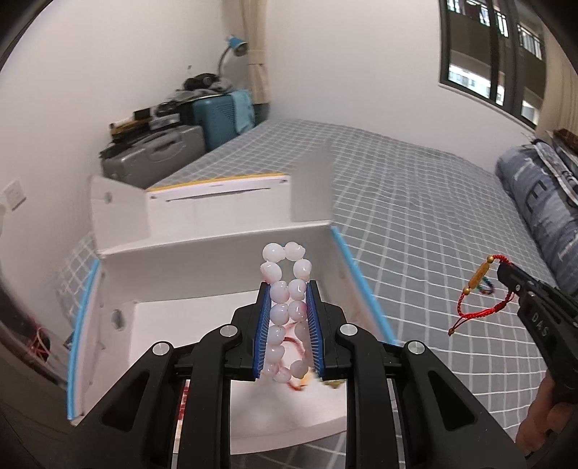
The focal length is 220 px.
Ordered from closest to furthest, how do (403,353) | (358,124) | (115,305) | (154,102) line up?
(403,353)
(115,305)
(154,102)
(358,124)

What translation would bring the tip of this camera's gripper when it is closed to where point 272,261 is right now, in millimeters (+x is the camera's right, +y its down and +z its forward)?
(-8, -21, -4)

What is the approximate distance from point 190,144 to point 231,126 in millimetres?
282

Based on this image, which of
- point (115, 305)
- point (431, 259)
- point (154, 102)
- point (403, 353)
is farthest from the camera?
point (154, 102)

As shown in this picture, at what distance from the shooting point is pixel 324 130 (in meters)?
1.06

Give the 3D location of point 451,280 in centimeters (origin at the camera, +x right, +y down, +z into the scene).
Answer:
(34.7, 9.3, 37.1)

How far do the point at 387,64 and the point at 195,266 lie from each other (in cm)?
124.5

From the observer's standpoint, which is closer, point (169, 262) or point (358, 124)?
point (169, 262)

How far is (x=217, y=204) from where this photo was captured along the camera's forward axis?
0.48m

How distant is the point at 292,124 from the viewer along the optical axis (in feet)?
3.70

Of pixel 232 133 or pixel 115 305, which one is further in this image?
pixel 232 133

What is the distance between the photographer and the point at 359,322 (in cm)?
23.7

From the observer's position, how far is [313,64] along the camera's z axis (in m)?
0.95

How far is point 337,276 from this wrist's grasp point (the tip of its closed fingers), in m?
0.17

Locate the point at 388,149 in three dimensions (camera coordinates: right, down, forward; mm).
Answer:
(493, -425, 939)

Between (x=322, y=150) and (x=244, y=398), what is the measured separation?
363 millimetres

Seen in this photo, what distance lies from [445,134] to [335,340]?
1291mm

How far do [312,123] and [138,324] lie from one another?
1.20 meters

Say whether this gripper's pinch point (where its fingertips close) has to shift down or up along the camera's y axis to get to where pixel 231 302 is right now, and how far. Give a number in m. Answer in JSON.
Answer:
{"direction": "down", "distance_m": 0.068}

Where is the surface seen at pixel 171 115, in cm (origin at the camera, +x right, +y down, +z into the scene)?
(-51.1, -53.8, 77.6)

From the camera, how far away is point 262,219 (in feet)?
1.65

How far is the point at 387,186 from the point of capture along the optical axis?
0.70 meters

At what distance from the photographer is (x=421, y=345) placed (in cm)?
6.4

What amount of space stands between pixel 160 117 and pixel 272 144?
539mm

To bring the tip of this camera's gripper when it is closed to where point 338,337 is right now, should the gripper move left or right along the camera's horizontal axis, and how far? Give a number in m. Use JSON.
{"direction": "right", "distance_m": 0.019}

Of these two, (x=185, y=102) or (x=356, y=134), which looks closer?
(x=185, y=102)

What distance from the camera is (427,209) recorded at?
604 millimetres
